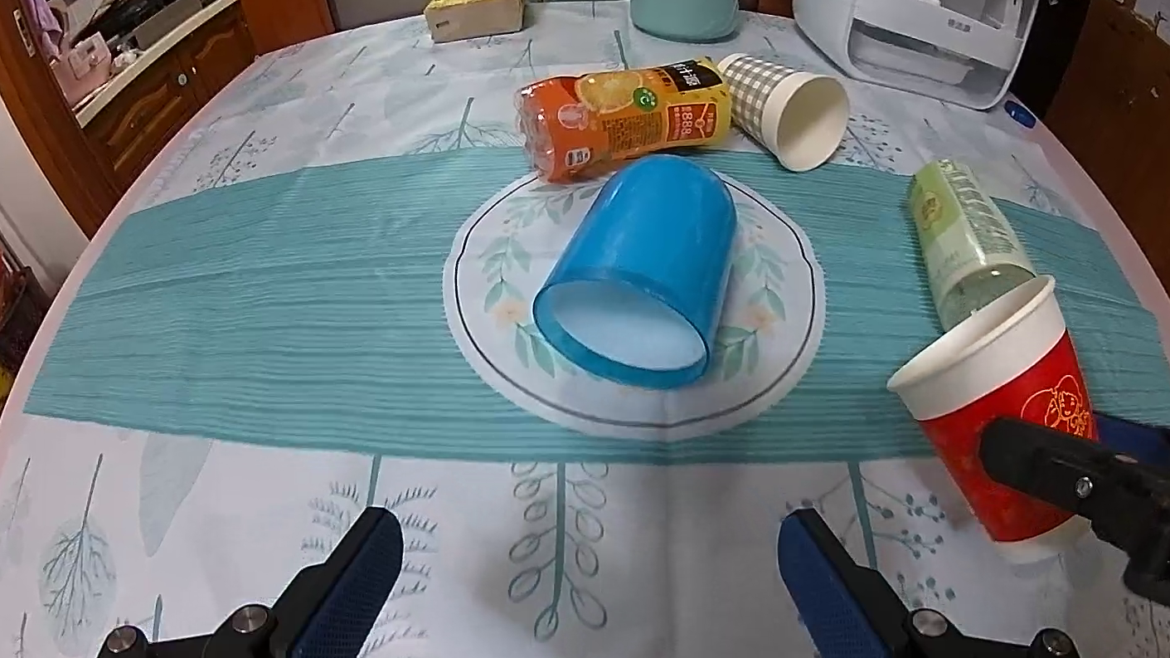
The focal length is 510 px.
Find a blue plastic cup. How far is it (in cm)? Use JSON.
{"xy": [630, 299], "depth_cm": 18.2}
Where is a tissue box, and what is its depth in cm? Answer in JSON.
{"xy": [483, 2], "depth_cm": 42.1}
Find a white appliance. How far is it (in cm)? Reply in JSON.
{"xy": [949, 41], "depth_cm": 32.3}
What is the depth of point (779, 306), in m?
0.25
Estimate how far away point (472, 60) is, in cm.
41.8
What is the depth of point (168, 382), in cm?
23.1
